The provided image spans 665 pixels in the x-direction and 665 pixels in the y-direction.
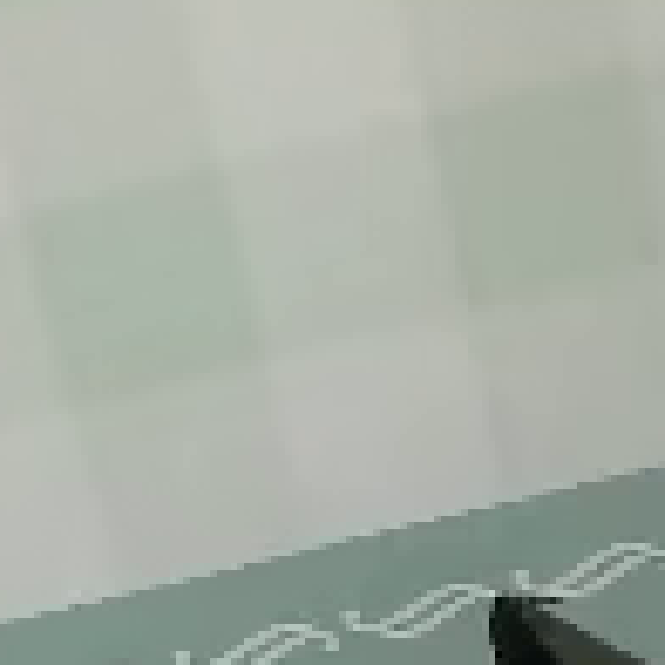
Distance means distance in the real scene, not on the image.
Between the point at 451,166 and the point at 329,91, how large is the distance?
2.7cm

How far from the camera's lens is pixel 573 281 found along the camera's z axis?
0.316 metres

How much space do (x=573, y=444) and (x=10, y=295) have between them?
0.113m

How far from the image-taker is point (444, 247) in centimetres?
31.2

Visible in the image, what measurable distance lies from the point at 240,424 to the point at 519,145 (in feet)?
0.243

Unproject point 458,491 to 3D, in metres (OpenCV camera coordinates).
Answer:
(0.024, 0.031, 0.322)

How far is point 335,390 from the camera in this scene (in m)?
0.315

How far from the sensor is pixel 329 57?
303 mm

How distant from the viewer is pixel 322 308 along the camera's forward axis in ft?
1.023

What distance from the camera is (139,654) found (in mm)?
321

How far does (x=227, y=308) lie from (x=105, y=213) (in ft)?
0.096

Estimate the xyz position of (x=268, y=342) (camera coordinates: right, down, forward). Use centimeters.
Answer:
(-1.2, 0.2, 31.2)

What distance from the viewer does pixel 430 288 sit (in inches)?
12.33

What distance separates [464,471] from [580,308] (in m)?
0.038

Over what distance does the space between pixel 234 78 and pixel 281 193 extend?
0.076 ft

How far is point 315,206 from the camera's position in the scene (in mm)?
308

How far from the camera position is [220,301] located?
310 mm

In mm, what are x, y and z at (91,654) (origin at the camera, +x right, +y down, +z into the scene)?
(-48, 64, 320)
